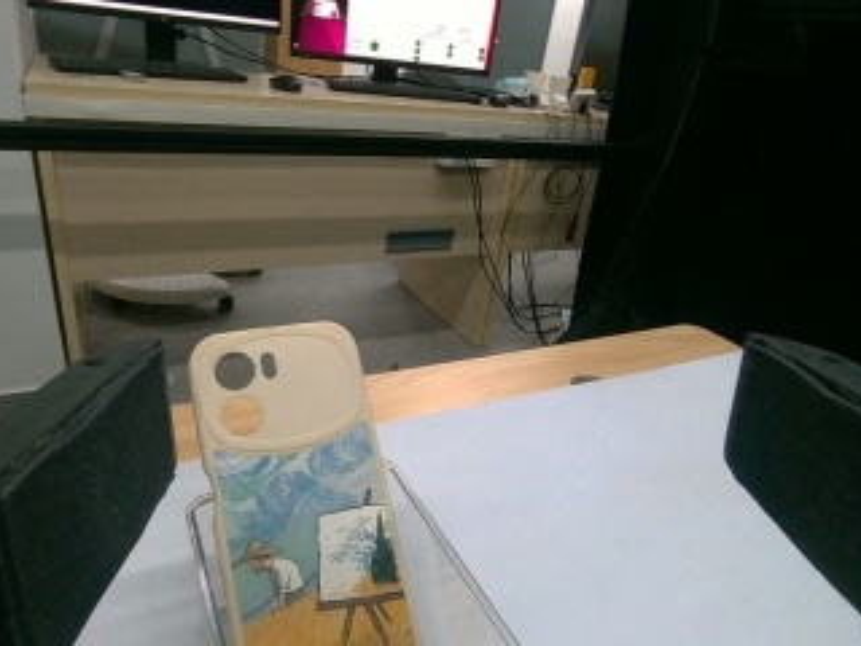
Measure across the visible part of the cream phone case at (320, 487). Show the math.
Actual size ≈ 7.6 cm
Opposite edges: (217, 504), (385, 477)
Size in the image = √((385 - 217)² + (504 - 477)²) = 170 px
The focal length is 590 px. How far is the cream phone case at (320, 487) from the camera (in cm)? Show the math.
Depth = focal length · actual size / size in the image = 590 · 7.6 / 170 = 26.4 cm
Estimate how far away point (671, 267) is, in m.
1.582
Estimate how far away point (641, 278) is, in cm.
158.2
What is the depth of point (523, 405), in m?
0.487
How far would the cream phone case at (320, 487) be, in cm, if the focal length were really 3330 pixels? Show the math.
Depth = focal length · actual size / size in the image = 3330 · 7.6 / 170 = 148.9 cm
